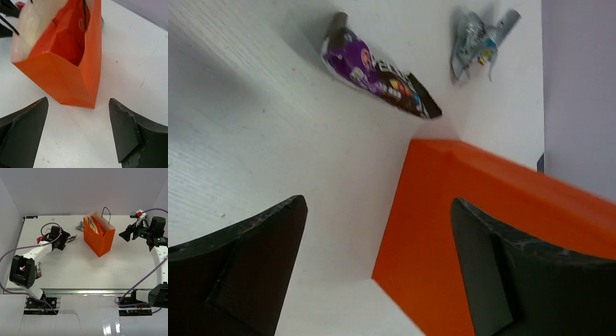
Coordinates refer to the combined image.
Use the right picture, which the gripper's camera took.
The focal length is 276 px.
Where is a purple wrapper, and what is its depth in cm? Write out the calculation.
Pixel: (378, 73)
Edge pixels: (326, 33), (418, 116)
Size in pixels = sqrt((418 - 326)^2 + (116 - 33)^2) = 124 px
Physical size ≈ 9.9 cm
Depth = focal length * physical size / size in pixels = 276 * 9.9 / 124 = 22.0 cm
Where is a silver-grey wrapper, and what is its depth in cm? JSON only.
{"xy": [476, 43], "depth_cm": 30.3}
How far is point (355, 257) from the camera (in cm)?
34.3
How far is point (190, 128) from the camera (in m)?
0.174
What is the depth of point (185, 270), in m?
0.063
